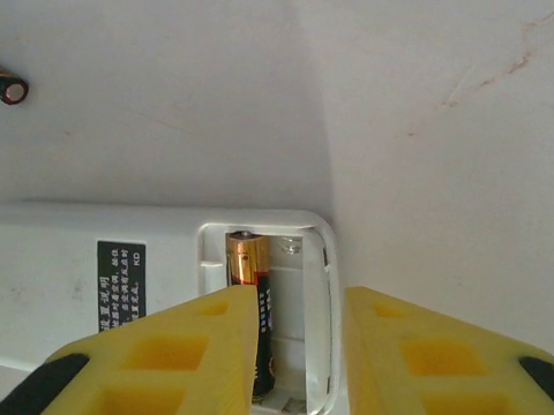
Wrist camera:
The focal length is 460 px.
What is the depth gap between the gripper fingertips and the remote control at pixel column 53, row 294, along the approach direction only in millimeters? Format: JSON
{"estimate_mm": 32}
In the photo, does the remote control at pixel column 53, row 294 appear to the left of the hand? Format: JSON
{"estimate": true}
